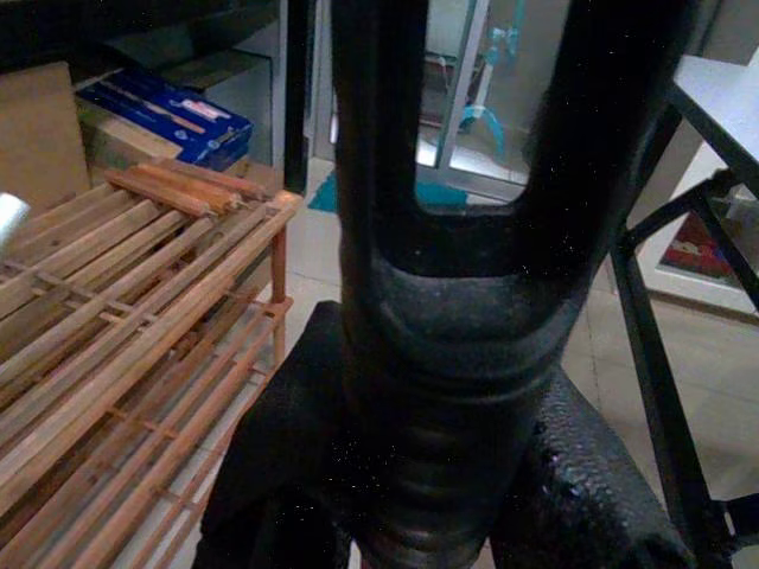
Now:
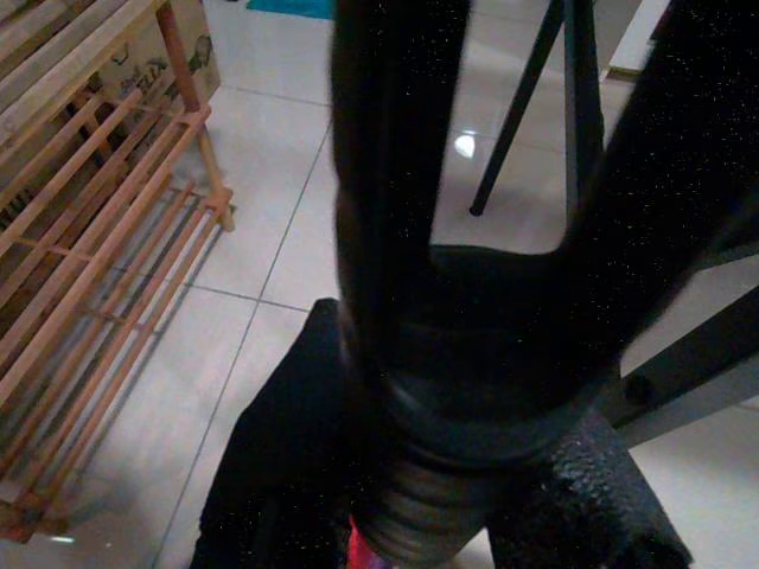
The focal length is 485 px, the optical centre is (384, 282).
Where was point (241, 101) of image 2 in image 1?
[300, 285]
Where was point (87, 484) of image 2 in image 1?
out of view
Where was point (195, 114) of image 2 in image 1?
[279, 305]
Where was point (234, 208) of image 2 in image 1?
hidden
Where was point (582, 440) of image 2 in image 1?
on the gripper
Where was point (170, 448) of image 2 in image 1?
out of view
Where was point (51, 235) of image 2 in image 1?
[142, 407]
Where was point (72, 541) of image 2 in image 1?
out of view
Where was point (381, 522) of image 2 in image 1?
on the gripper
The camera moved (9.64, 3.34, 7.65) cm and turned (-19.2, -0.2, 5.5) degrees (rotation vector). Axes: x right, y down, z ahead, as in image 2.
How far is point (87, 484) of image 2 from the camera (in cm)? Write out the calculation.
Match in image 1: out of view, so can't triangulate
Depth by eye ≈ 65.2 cm
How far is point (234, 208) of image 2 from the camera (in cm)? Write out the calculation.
Match in image 1: hidden, so can't triangulate
Depth by eye ≈ 91.7 cm
